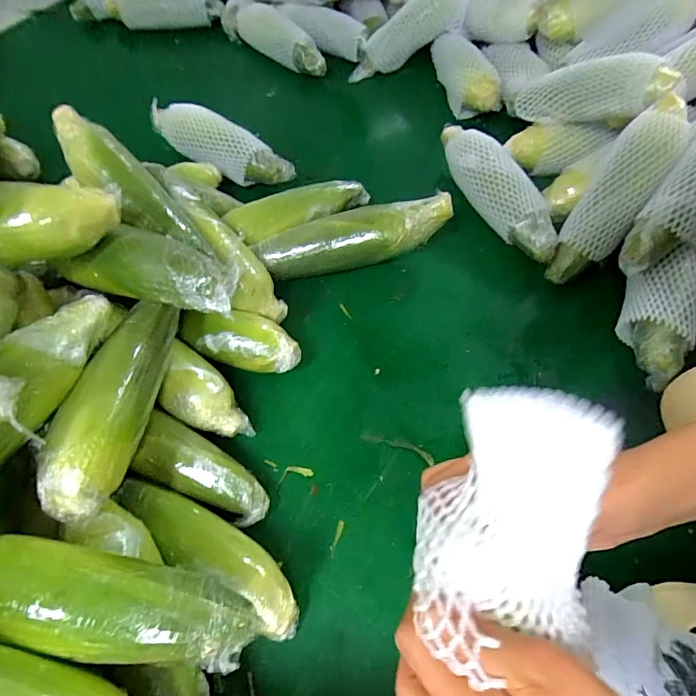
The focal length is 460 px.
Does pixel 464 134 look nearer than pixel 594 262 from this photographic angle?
No

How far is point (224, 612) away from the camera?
0.980 feet

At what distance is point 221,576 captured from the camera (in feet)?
1.22

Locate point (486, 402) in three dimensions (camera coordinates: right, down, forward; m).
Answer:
(0.063, 0.025, 0.208)

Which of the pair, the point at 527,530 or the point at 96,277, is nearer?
the point at 527,530

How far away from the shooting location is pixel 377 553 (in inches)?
17.07

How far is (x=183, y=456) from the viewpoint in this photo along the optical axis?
430 mm

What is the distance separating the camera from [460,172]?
629 millimetres

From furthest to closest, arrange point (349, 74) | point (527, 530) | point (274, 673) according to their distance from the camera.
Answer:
point (349, 74) > point (274, 673) > point (527, 530)

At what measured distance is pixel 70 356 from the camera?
1.192ft

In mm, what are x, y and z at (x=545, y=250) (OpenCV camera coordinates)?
(246, -121, 569)

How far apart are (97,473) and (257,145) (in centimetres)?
50.9

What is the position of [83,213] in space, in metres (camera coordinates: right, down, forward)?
(-0.220, -0.112, 0.381)

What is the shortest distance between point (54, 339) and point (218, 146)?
17.08 inches

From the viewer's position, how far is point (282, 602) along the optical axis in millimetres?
380

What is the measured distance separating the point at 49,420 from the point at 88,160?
0.903 feet

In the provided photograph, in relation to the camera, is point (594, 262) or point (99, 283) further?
point (594, 262)

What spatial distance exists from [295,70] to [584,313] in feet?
2.34

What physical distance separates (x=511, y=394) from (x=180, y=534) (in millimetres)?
323

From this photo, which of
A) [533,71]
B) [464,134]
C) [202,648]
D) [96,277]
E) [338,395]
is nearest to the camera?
[202,648]

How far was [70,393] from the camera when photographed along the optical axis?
1.218ft

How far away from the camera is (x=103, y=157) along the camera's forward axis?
46.8 centimetres

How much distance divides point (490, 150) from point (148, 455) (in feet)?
1.85
